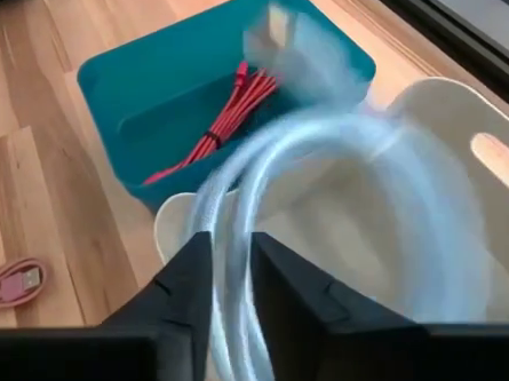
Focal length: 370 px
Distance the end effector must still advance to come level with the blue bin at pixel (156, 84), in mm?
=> 225 millimetres
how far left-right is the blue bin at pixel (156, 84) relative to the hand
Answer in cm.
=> left 4.8 centimetres
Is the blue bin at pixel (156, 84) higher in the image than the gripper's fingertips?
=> yes
